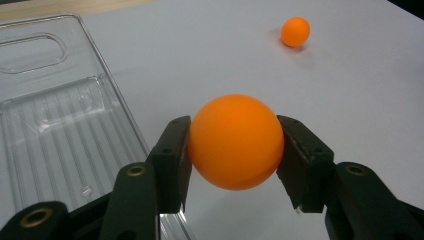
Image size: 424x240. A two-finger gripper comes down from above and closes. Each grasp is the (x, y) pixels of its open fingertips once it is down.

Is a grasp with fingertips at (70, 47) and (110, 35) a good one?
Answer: Yes

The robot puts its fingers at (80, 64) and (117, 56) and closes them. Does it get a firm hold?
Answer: No

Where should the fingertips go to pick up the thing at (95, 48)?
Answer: [[80, 49], [104, 43]]

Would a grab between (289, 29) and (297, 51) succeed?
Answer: Yes

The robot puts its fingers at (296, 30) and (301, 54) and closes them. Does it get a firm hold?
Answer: Yes

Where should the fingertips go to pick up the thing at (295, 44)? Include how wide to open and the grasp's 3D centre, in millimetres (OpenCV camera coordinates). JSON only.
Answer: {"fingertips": [[269, 28], [313, 52]], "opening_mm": 72, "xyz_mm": [116, -117, 317]}

